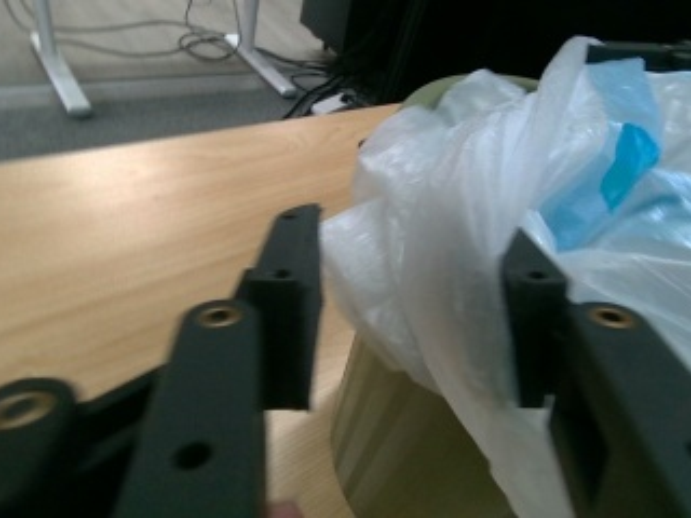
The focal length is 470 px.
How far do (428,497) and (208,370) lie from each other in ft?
0.552

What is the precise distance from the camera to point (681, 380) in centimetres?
5.9

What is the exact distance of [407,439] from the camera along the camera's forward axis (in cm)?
19.3

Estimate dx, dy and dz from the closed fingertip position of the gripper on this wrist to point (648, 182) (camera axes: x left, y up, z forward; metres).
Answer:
(-0.082, 0.018, 0.028)

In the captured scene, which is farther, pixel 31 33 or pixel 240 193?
pixel 31 33

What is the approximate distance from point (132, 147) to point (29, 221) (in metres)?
0.122

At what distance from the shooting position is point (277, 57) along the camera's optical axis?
210.9cm

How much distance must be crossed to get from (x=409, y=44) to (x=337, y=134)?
1200 millimetres

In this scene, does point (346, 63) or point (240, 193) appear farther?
point (346, 63)

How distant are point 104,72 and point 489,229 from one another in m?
1.917

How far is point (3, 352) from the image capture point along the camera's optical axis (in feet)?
0.910

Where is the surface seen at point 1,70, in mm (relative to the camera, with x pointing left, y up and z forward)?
(1082, 595, 1504)

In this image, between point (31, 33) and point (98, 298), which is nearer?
point (98, 298)

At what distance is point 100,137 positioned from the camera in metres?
1.417

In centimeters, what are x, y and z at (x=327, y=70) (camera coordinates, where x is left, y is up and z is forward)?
(8.1, 85.5, 212.1)

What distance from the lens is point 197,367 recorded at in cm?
6.4

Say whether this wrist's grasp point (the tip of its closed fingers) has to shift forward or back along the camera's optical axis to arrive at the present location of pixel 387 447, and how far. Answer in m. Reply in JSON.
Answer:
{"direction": "forward", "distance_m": 0.100}

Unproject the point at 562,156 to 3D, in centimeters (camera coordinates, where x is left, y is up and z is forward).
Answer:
(-6.0, 2.8, 12.6)

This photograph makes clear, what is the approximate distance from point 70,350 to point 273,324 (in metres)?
0.260

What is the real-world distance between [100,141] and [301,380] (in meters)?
1.546

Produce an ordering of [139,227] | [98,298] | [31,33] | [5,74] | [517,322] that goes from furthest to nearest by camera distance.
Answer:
[31,33]
[5,74]
[139,227]
[98,298]
[517,322]

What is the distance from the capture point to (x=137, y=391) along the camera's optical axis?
0.071 meters

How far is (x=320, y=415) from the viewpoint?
29.5 cm

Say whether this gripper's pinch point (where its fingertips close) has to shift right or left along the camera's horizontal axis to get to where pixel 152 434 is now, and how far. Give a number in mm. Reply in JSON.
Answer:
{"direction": "left", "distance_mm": 31}

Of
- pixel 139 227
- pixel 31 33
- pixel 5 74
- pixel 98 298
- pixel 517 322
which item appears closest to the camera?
pixel 517 322

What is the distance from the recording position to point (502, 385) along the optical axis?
9.3 centimetres

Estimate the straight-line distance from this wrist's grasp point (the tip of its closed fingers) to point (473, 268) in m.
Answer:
0.023
